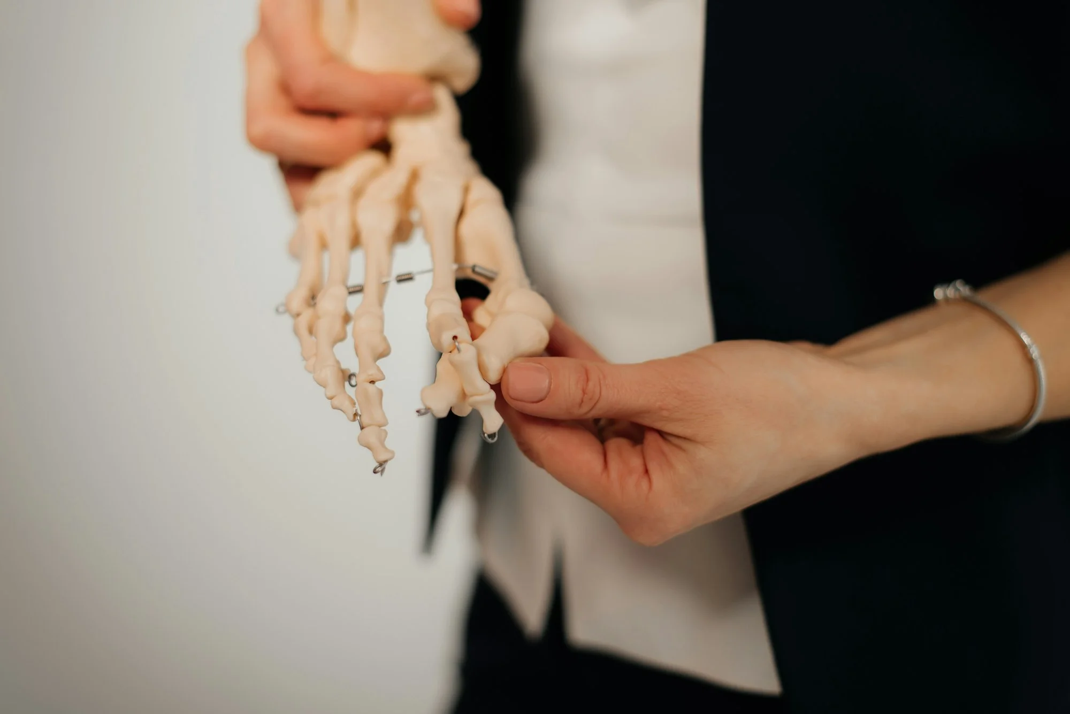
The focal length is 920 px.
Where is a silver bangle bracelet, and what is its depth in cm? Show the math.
Pixel: (1029, 346)
Opposite edges: (963, 280), (1036, 421)
Size in the image = sqrt((1036 - 963)^2 + (421 - 280)^2) = 159 px
Actual size ≈ 5.4 cm
Depth = focal length * actual size / size in the image = 920 * 5.4 / 159 = 31.2 cm
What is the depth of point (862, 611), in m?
0.332
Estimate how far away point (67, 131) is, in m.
0.440
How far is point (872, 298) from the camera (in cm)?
32.8
